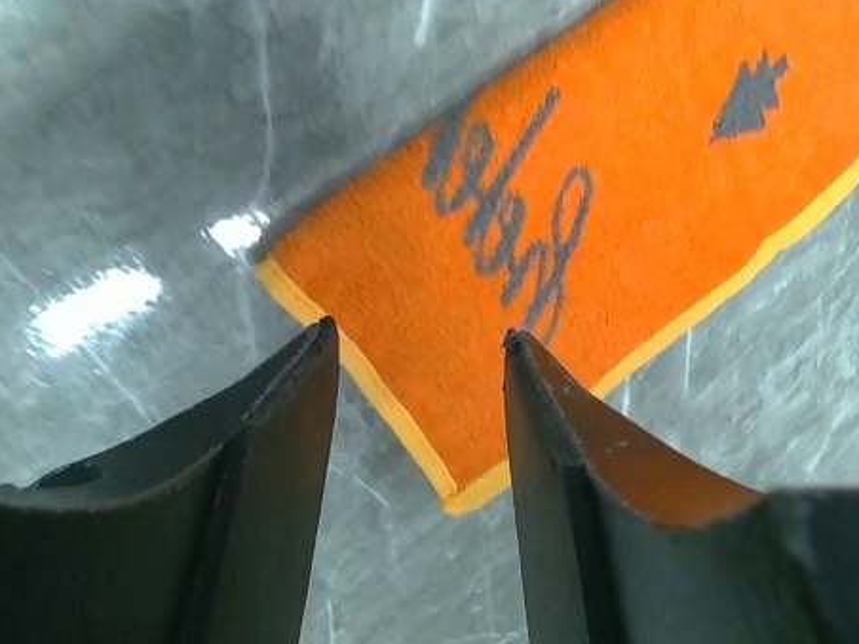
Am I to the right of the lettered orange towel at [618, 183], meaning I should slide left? No
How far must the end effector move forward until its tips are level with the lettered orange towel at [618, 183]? Around 96 millimeters
